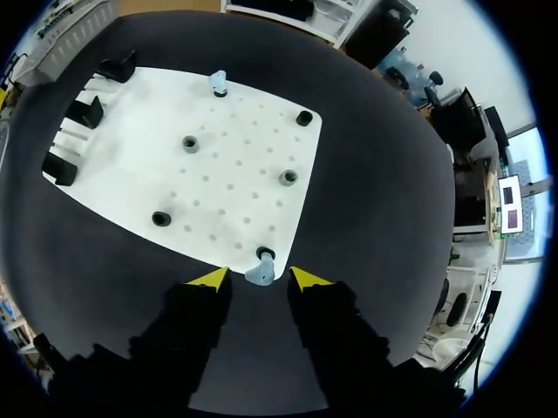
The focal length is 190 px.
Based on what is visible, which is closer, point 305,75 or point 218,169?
point 218,169

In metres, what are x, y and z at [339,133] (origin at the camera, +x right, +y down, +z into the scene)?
(0.076, -0.073, 0.173)

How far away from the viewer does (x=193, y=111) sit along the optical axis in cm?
13.9

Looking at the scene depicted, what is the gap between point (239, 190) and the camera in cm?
14.0

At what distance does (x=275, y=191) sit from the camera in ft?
0.482

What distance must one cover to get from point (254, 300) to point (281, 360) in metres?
0.081

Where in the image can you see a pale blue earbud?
[259,275]

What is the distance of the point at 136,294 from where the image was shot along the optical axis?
0.114 meters

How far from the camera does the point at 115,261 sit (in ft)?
0.371

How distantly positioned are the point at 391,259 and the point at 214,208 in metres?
0.198

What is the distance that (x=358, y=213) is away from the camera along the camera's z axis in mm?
166

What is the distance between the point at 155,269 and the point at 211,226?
0.199 feet

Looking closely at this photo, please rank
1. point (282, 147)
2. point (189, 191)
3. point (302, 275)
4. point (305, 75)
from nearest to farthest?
point (302, 275) → point (189, 191) → point (282, 147) → point (305, 75)

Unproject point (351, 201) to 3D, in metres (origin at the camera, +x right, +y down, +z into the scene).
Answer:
(0.082, -0.002, 0.166)

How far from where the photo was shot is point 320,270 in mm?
151

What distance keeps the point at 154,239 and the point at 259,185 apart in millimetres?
94

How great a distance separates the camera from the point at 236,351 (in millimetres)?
126

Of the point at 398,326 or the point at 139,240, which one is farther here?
the point at 398,326
